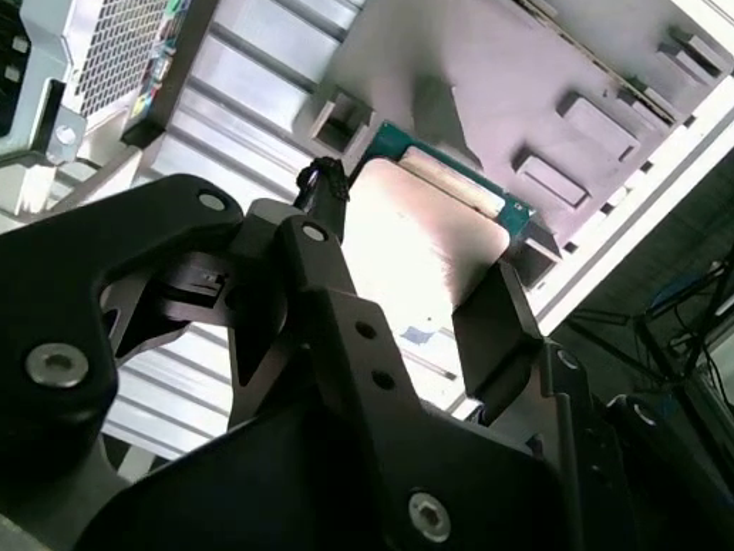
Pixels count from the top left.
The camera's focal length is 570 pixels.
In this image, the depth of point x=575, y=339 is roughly 59.3 inches.
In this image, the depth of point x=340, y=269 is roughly 4.1 inches.
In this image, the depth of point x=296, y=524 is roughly 2.6 inches.
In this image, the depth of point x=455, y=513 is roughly 2.6 inches.
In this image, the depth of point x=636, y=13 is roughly 13.5 inches.
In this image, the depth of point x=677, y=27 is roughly 13.6 inches.
